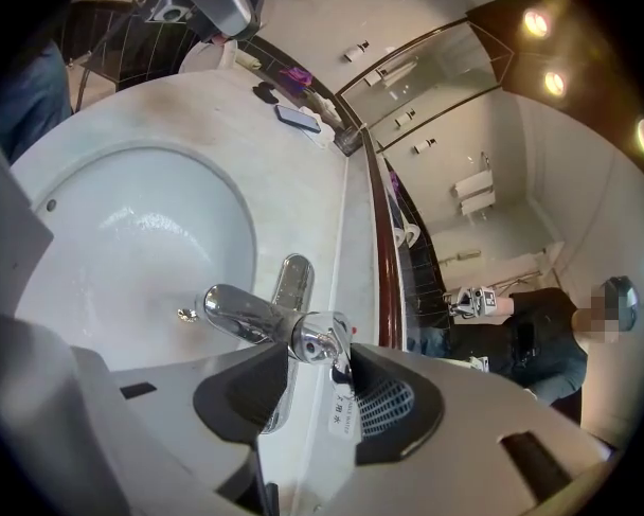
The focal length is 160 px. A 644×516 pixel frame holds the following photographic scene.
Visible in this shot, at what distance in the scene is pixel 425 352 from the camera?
0.631m

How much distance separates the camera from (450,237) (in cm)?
144.1

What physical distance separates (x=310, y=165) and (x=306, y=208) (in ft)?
0.569

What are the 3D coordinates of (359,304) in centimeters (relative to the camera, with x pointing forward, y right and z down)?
(25.6, 6.2, 7.7)

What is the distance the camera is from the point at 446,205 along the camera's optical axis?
1269 millimetres

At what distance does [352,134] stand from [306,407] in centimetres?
95.1

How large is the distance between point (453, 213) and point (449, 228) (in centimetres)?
21.0

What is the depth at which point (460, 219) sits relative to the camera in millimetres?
1332

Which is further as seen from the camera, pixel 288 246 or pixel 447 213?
pixel 447 213

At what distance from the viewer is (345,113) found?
731mm

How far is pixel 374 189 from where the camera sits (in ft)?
1.287

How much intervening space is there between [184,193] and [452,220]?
198.3 cm

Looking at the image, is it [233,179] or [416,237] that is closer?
[233,179]

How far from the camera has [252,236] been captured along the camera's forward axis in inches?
9.33

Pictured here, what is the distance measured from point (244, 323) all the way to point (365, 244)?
0.268 metres

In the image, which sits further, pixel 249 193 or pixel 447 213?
pixel 447 213

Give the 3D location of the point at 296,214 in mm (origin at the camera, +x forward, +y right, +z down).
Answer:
(315, -52, -88)

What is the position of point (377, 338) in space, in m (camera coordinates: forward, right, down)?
(0.199, 0.076, 0.109)

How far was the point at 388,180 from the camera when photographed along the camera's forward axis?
0.433m

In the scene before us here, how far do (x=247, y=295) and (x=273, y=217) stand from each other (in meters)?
0.188

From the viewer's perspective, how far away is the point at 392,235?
0.283 metres

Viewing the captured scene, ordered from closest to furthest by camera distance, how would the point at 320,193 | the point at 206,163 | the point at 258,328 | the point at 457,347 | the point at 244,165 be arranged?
the point at 258,328 → the point at 206,163 → the point at 244,165 → the point at 320,193 → the point at 457,347

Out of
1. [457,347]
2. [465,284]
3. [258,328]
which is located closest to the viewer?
[258,328]
